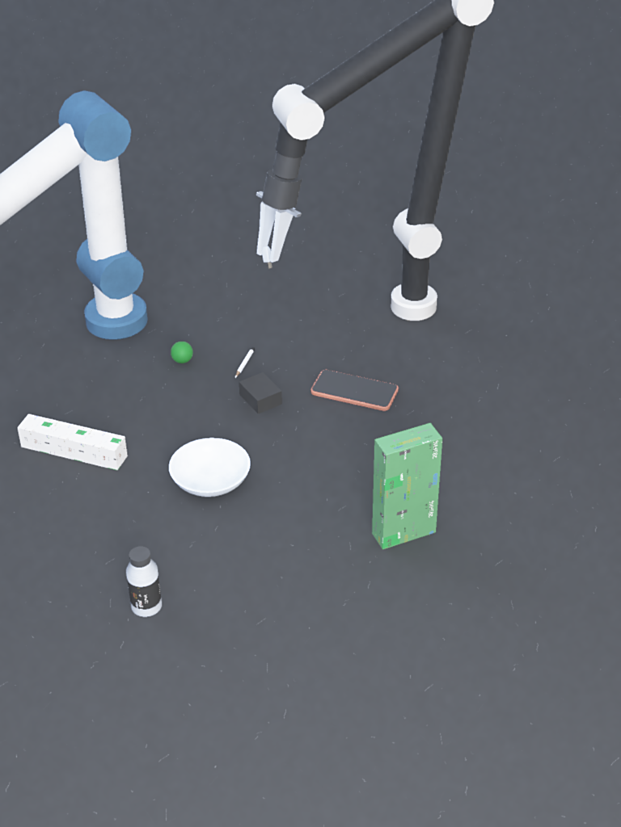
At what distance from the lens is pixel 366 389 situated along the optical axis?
2306 millimetres

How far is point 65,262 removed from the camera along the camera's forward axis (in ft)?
8.67

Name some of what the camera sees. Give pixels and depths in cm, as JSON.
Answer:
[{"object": "bowl", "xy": [209, 467], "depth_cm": 216.1}, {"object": "phone", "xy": [355, 390], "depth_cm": 230.5}]

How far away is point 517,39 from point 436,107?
4.372ft

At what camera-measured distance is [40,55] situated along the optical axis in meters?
3.39

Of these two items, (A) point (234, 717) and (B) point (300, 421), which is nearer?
(A) point (234, 717)

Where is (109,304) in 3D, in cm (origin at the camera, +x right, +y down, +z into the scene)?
(-37.1, -20.2, 241.4)

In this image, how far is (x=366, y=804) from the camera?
1.67 metres

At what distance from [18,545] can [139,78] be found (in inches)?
64.06

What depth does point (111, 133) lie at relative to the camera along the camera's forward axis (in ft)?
7.19

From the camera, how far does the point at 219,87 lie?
3237mm

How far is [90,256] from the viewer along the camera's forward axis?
93.13 inches

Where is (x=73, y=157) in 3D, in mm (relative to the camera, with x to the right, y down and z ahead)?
(-400, -433, 2213)

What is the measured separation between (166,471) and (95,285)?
0.42 metres

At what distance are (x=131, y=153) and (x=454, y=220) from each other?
773 millimetres

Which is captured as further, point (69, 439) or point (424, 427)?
point (69, 439)

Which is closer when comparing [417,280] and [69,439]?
[69,439]

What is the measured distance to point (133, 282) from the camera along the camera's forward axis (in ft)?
7.84
